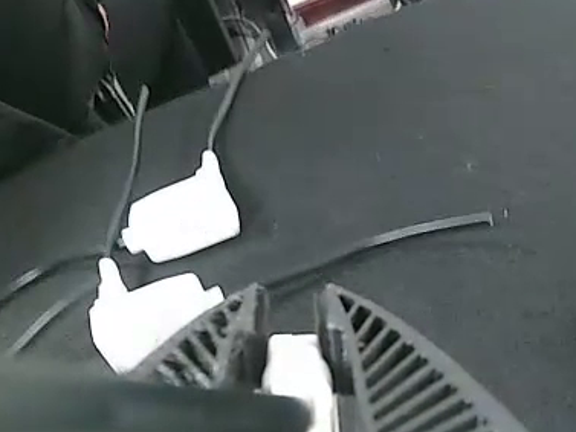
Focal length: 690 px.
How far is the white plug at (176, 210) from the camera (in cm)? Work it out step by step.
Real size ≈ 5.6 cm
Edge pixels: (121, 233), (227, 190)
Apparent size = √((227 − 121)² + (233 − 190)²) = 114 px
Distance from the camera = focal length × real size ÷ apparent size = 690 × 5.6 ÷ 114 = 33.9 cm
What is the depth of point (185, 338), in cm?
11.8
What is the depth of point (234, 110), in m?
0.424
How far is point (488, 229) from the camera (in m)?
0.306
